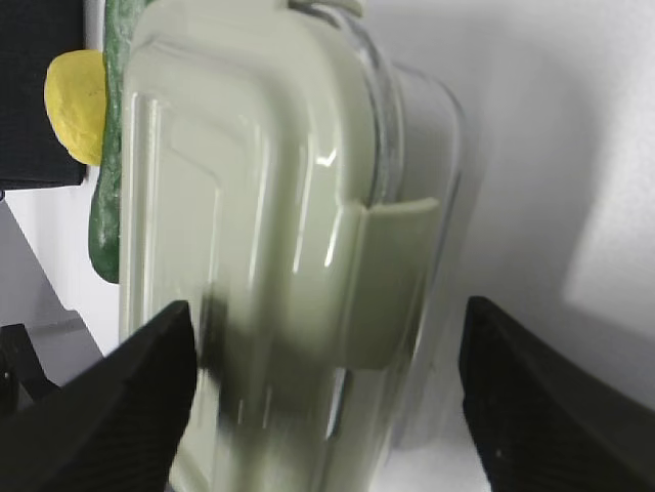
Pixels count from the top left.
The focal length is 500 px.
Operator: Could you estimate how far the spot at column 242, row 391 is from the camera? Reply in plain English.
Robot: About 108 mm from the camera.
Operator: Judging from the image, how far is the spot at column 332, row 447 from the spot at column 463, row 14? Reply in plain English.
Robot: It's about 104 mm.
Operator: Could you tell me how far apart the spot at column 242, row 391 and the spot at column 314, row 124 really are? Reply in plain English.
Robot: Close to 60 mm.
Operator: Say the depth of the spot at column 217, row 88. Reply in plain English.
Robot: The spot at column 217, row 88 sits about 101 mm away.
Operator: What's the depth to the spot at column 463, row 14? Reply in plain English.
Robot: I'd estimate 124 mm.
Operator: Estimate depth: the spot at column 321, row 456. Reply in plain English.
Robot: I'd say 105 mm.
